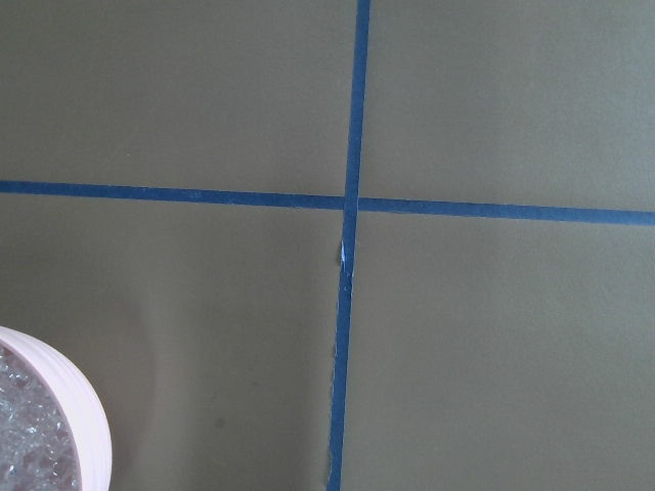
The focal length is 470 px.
point-to-point distance pixel x=333, y=121–pixel x=161, y=323 (millimetres) = 204
camera-to-pixel x=161, y=323 distance (millimetres) = 362
pixel x=223, y=307 to pixel x=120, y=366 straight line (millimetres) = 91
lens-to-pixel x=120, y=366 distance (millimetres) = 361
pixel x=238, y=114 ↔ pixel x=403, y=18 distance (millimetres) = 149
pixel x=223, y=307 z-depth (millimetres) = 360
